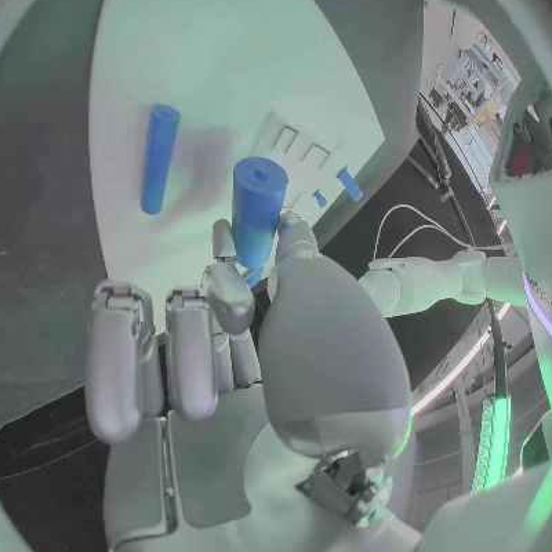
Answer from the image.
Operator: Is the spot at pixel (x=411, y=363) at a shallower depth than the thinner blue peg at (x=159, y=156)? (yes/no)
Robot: no
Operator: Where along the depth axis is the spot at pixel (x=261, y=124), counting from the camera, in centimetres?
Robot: approximately 11 cm
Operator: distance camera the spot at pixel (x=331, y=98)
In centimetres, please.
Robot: approximately 13 cm
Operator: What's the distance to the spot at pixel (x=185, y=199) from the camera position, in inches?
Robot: approximately 5 in
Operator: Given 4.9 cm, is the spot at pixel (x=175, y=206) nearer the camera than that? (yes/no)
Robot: no
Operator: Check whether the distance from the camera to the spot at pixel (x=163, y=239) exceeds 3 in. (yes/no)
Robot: yes
